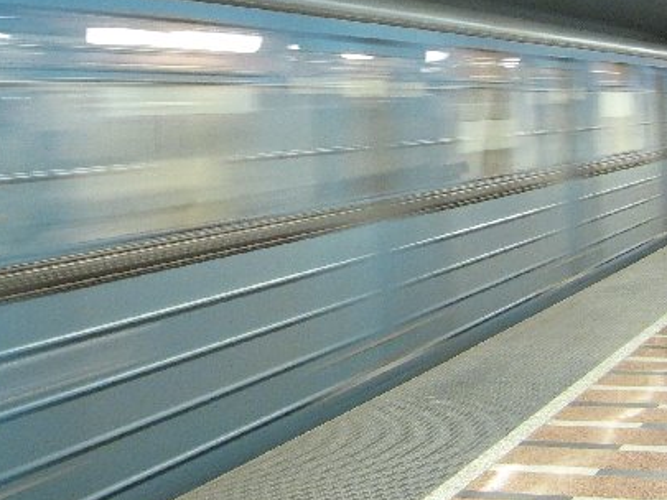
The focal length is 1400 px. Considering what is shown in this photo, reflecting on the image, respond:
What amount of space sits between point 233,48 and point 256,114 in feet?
1.05

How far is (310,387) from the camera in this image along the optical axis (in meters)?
6.28

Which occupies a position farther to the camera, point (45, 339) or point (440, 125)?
point (440, 125)

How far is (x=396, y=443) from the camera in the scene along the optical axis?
6120mm

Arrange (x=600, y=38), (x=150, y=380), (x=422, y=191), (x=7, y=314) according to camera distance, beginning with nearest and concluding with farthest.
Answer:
(x=7, y=314)
(x=150, y=380)
(x=422, y=191)
(x=600, y=38)

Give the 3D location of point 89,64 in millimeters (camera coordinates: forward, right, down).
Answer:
(4559, -806, -611)

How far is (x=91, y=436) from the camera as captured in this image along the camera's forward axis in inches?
182

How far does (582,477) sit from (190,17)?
7.73ft

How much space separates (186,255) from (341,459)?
1183 millimetres

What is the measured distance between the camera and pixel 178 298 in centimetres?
514

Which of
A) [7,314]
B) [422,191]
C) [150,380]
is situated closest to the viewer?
[7,314]

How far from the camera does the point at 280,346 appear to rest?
596 cm

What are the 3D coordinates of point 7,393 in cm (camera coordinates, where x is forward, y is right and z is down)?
(419, -98, 43)

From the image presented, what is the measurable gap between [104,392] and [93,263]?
0.44m

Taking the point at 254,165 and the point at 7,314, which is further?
the point at 254,165

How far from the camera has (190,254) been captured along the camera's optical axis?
520cm

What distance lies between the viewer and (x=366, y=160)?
22.5 feet

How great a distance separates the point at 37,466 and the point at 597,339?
5205 mm

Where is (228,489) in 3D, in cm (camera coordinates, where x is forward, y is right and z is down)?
(532, -40, 90)

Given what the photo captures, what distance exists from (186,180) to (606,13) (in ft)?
34.4

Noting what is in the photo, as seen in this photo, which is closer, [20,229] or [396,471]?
[20,229]

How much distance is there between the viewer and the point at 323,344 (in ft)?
21.0

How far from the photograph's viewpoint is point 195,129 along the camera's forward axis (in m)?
5.23
